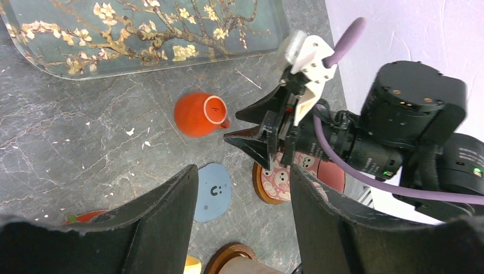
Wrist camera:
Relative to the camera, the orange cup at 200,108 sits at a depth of 31.7 centimetres.
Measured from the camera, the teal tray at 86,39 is 27.4 centimetres away.
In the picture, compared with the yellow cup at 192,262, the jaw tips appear higher.
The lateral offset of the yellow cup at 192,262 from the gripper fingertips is 5.3 centimetres to the left.
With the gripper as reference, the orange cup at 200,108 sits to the left.
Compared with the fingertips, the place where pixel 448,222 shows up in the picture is lower.
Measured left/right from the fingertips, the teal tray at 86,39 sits 17.6 centimetres to the left.
